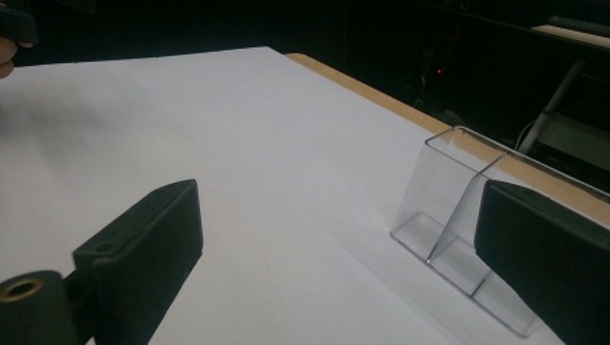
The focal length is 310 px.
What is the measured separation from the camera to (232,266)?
0.800 feet

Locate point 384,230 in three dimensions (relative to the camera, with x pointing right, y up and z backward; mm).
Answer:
(77, -56, -298)

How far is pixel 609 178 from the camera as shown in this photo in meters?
1.459

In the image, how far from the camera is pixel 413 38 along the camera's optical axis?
1.621 metres

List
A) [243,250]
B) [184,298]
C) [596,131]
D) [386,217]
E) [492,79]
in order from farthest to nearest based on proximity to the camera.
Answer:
[492,79] > [596,131] > [386,217] > [243,250] > [184,298]

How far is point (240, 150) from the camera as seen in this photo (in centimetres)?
37.9

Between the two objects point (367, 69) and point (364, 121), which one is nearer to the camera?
point (364, 121)

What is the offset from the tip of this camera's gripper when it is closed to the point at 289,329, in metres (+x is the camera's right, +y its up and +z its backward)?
(-0.019, -0.100, -0.098)

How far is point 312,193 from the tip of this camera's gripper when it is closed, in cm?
21.7

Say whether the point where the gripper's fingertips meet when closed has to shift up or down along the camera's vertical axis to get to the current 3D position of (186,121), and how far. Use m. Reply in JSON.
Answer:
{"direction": "up", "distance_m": 0.074}

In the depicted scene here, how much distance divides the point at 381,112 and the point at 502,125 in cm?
159.7

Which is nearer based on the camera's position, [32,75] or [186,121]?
[186,121]

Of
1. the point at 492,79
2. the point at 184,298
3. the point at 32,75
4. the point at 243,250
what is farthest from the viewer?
the point at 492,79

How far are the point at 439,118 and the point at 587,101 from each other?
2.591 feet

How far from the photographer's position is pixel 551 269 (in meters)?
0.070

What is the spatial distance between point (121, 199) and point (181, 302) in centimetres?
12.8

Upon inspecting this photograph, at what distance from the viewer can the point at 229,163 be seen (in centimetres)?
35.4

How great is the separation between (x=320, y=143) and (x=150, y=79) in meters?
0.307

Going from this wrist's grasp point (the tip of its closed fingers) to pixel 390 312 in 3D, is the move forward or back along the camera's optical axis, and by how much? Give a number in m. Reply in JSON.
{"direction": "forward", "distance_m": 0.117}

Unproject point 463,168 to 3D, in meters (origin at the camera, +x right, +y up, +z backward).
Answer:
(0.110, 0.002, -0.214)

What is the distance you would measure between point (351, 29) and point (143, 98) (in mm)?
1320

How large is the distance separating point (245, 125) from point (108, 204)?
200mm

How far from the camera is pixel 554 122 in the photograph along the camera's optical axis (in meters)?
1.427

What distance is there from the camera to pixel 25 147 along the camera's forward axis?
327 mm

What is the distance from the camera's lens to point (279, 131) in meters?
0.428

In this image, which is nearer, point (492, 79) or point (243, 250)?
point (243, 250)

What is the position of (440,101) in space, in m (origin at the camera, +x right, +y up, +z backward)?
(0.922, 0.480, -2.108)
